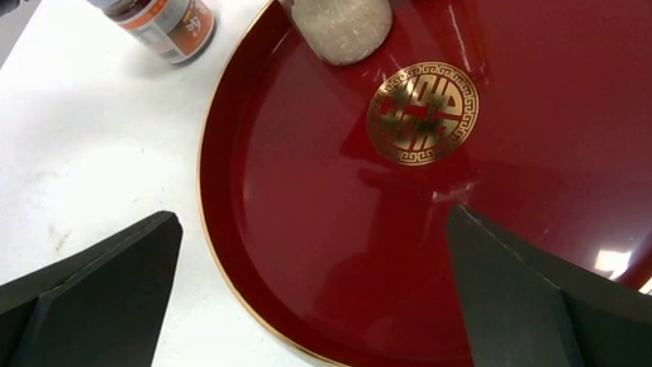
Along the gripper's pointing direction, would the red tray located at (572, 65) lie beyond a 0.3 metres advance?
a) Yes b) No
b
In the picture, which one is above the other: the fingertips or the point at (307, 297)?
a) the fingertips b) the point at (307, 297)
a
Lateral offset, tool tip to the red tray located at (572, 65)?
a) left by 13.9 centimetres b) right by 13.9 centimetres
b
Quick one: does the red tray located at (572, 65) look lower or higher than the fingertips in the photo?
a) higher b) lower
a
